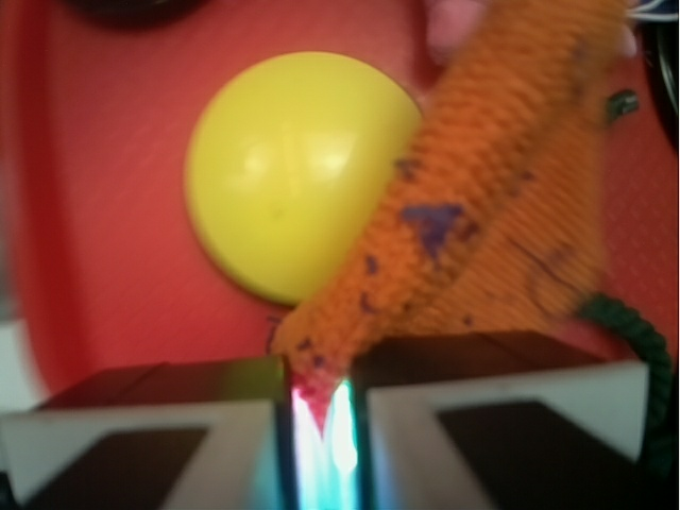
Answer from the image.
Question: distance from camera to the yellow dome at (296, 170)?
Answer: 10.1 centimeters

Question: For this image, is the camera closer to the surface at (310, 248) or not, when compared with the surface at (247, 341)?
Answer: yes

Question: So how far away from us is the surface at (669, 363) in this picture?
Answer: 12.7 centimeters

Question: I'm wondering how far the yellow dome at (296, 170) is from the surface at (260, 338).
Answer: 7.3 centimeters

